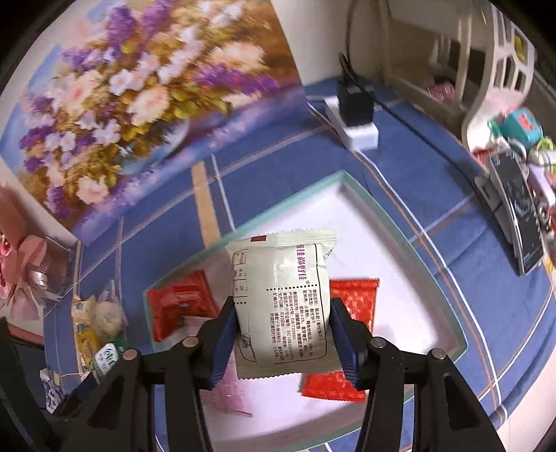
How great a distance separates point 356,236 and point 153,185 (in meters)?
0.357

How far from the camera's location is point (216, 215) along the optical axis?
0.281 meters

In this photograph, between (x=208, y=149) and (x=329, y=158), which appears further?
(x=208, y=149)

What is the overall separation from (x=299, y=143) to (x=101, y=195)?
0.386 metres

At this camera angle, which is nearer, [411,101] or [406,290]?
[406,290]

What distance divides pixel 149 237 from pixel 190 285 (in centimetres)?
16.5

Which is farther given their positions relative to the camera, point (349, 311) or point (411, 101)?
point (411, 101)

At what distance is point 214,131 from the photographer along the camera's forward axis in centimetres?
30.9

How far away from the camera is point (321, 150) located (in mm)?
282

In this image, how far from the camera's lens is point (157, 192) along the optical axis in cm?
34.5

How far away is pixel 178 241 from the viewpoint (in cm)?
28.2

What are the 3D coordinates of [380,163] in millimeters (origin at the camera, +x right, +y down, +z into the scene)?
(133, -108, 249)

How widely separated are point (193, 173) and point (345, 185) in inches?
10.01

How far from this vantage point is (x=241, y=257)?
10.7 centimetres

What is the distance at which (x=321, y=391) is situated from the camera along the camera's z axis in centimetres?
16.0

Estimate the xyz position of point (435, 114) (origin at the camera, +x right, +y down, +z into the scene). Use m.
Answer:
(0.316, -0.266, 0.290)

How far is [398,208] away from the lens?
220mm

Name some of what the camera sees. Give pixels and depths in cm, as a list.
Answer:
- red foil packet (354, 303): 18.1 cm
- pale cream printed snack packet (283, 299): 9.9 cm
- blurred pink wrapper (226, 393): 17.0 cm
